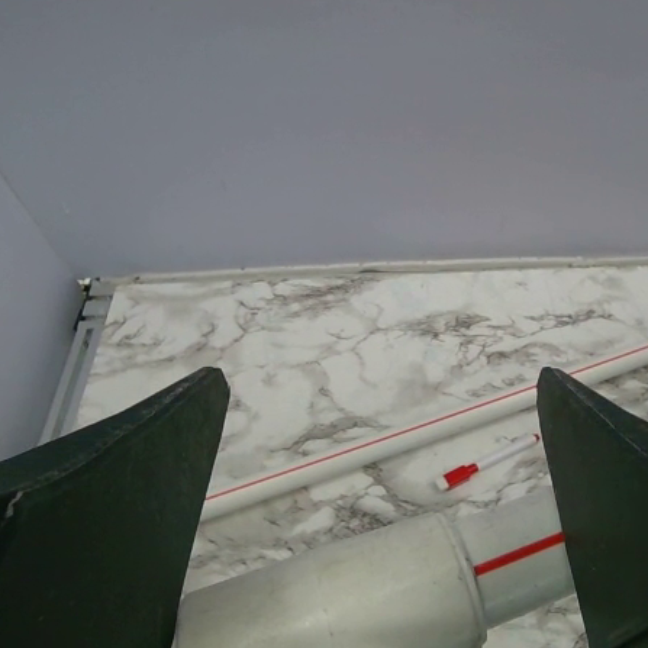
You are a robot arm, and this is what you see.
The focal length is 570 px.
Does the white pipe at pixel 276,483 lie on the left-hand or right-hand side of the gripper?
left

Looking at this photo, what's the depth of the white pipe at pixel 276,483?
20.8 inches

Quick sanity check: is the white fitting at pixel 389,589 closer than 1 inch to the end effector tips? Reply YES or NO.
NO

